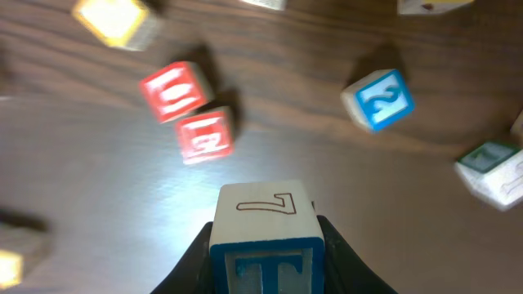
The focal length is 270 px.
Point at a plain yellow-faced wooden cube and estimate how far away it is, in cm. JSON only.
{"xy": [120, 20], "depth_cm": 15.9}
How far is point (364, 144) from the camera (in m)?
0.207
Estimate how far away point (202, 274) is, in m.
0.061
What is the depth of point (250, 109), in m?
0.202
